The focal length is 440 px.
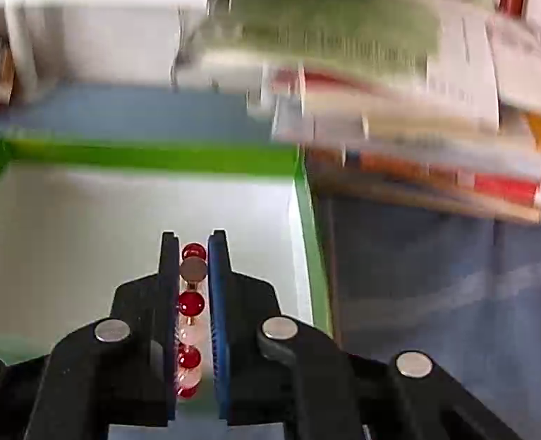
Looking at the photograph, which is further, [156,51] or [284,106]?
[156,51]

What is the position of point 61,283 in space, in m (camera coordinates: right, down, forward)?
(-0.165, 0.057, 0.320)

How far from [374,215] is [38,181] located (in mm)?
319

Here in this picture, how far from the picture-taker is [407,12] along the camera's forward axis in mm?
367

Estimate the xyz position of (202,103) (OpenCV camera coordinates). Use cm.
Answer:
(-9.1, -15.5, 56.2)

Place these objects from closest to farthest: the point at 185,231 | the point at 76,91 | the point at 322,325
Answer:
the point at 322,325
the point at 185,231
the point at 76,91

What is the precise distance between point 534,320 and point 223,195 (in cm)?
31.2

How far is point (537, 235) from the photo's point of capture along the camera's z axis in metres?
0.41

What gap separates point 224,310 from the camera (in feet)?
0.30

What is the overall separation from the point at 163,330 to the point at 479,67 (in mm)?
332

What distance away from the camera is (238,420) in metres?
0.07

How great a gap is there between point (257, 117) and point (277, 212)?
7.49 inches

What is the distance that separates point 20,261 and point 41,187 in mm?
83

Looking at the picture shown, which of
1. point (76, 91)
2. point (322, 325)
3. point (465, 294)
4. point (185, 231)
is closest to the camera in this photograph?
point (322, 325)

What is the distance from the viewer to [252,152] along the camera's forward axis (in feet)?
1.18

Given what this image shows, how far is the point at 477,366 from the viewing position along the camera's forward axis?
0.30 metres

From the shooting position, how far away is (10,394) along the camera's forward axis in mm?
63

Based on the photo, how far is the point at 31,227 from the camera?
35.5cm

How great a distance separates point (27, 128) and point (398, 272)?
447mm

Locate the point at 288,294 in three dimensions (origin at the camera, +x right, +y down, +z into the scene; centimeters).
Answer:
(1.5, 5.9, 34.5)

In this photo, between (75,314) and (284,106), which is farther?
(284,106)

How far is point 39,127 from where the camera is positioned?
0.47m

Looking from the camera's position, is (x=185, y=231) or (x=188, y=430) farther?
(x=185, y=231)
